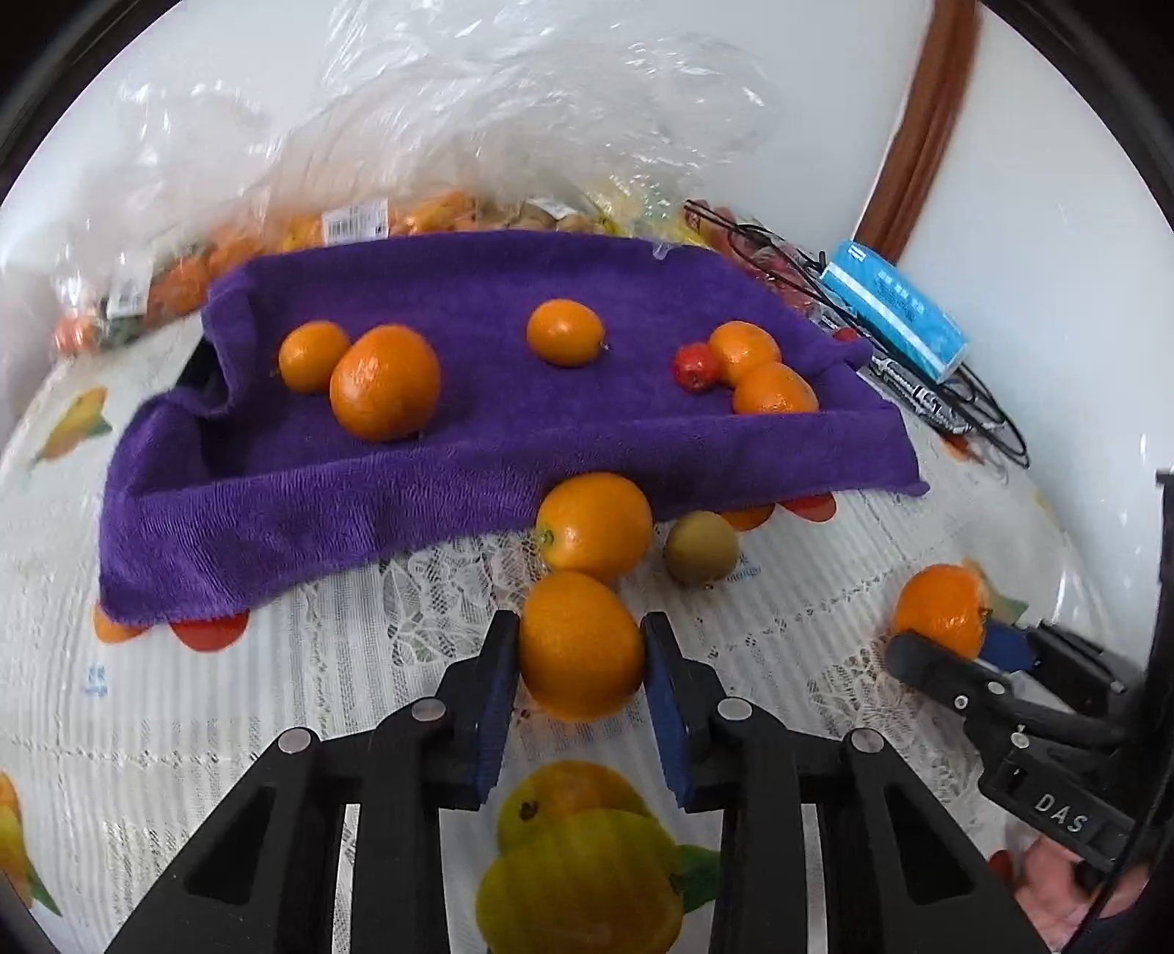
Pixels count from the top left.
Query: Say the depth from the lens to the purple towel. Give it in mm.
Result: 121mm
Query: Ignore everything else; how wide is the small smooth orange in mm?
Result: 30mm
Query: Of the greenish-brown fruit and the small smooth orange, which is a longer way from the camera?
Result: The greenish-brown fruit
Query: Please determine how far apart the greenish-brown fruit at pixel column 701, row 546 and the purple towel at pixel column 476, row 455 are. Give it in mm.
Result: 73mm
